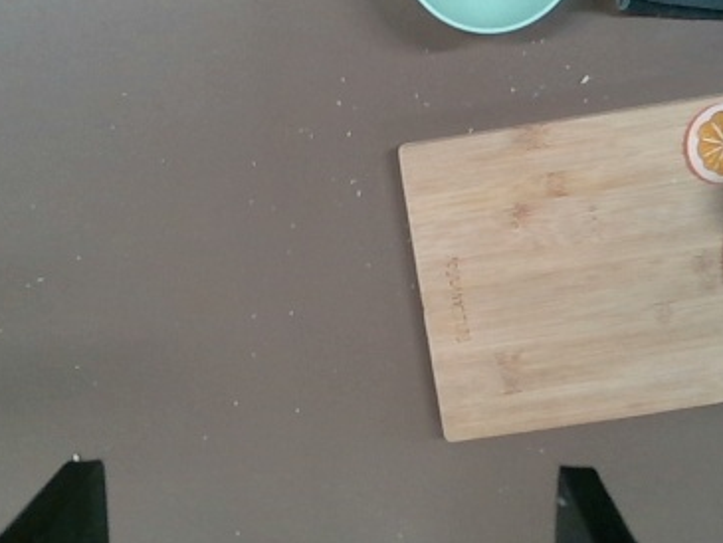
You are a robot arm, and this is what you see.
**Question:** What's the distance to point (418, 232) from the camera position? A rough figure will do. Tell me briefly.
**Answer:** Estimated at 56 cm.

**Question:** Point (339, 129) or point (595, 528), farther from camera? Tell me briefly.
**Answer:** Point (339, 129).

**Question:** Judging from the image, how far is point (252, 38) from point (595, 528)? A rough figure will do. Tell me briefly.
**Answer:** Somewhere around 48 cm.

**Question:** Find the real distance, not the image one, between point (722, 423) and point (418, 232). A rough figure will do. Tell me briefly.
**Answer:** Roughly 29 cm.

